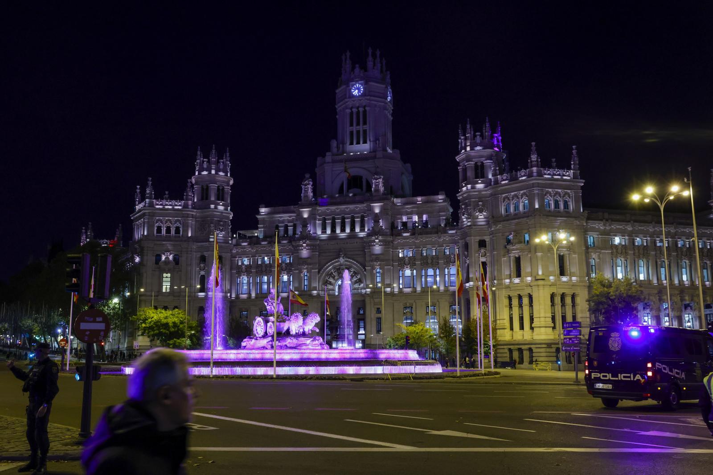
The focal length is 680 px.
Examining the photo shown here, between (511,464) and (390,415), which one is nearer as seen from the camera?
(511,464)

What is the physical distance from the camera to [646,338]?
24562 millimetres

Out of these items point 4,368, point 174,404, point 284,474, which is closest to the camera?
point 174,404

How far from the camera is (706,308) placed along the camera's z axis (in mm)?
37062

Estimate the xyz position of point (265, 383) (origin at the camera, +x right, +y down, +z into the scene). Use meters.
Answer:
(-5.35, 8.57, 40.22)

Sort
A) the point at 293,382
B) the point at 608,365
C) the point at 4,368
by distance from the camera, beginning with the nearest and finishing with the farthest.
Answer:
the point at 608,365
the point at 293,382
the point at 4,368

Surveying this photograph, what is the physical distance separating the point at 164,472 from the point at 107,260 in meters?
12.8

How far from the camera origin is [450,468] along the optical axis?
11953 millimetres

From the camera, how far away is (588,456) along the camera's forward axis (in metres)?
13.2

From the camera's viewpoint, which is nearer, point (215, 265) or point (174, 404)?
point (174, 404)

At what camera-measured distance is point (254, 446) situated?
47.6 feet

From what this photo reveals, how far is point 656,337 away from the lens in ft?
81.1

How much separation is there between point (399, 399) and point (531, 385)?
14599mm

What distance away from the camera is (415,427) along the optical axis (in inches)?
695

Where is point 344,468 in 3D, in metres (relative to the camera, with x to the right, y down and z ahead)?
(-0.21, 4.01, 11.89)

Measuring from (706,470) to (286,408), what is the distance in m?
14.0

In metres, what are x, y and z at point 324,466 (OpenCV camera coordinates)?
(-0.57, 4.04, 12.06)

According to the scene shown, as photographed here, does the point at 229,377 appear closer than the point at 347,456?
No

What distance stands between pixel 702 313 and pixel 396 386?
1602cm

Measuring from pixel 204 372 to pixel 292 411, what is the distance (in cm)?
3004

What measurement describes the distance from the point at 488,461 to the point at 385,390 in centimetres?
2083

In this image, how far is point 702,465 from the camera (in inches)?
480

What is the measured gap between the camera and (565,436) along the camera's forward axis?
1573 cm
